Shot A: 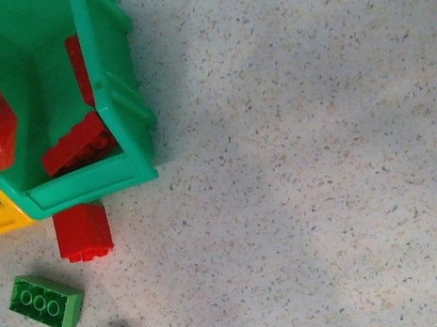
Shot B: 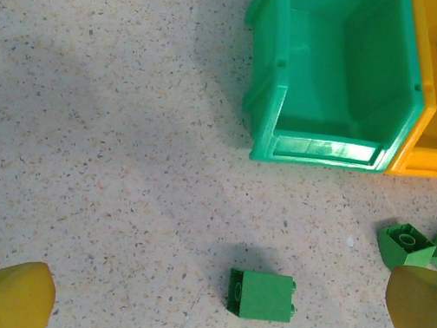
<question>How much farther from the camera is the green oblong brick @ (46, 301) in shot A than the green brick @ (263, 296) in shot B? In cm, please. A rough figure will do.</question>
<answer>8</answer>
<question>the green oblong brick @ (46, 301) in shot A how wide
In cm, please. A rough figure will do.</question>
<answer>4</answer>
